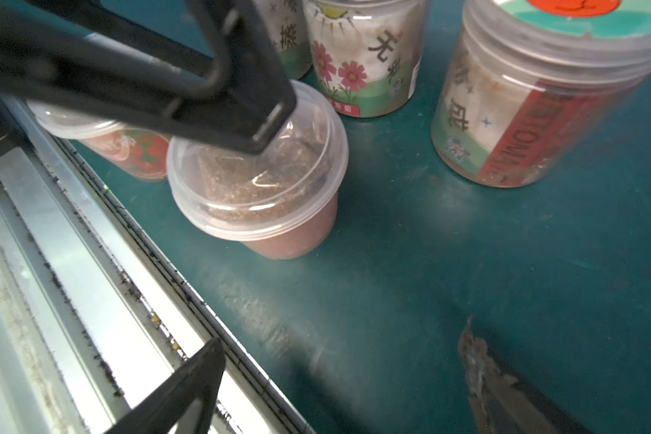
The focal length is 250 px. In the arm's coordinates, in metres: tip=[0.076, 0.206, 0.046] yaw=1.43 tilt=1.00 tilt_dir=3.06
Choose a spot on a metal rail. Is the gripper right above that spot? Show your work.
Metal rail: at (76, 292)
Where the gripper would land: (348, 362)
Offset right in the image ≈ -0.172 m
Offset up in the image ≈ 0.034 m
Image right, in the arm's axes = (cos(yaw), sin(yaw)) = (cos(1.43), sin(1.43)) = (0.140, 0.990)
Image up, in the arm's axes = (-sin(yaw), cos(yaw)) = (-0.990, 0.140)
Move = offset right × image right + offset up × image up = -0.172 × (0.140, 0.990) + 0.034 × (-0.990, 0.140) = (-0.058, -0.166) m
New position = tip + move = (0.076, 0.206) + (-0.058, -0.166) = (0.018, 0.040) m
Distance to move = √((-0.058)² + (-0.166)²) = 0.176 m
Lined up (within 0.02 m)? 0.176 ≥ 0.02, so no
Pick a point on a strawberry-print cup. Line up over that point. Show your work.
Strawberry-print cup: at (135, 152)
Where the gripper would land: (348, 362)
Offset right in the image ≈ -0.131 m
Offset up in the image ≈ 0.106 m
Image right, in the arm's axes = (cos(yaw), sin(yaw)) = (cos(1.43), sin(1.43)) = (0.140, 0.990)
Image up, in the arm's axes = (-sin(yaw), cos(yaw)) = (-0.990, 0.140)
Move = offset right × image right + offset up × image up = -0.131 × (0.140, 0.990) + 0.106 × (-0.990, 0.140) = (-0.123, -0.115) m
New position = tip + move = (0.076, 0.206) + (-0.123, -0.115) = (-0.047, 0.091) m
Distance to move = √((-0.123)² + (-0.115)²) = 0.168 m
Lined up to begin with (within 0.02 m)? 0.168 ≥ 0.02, so no
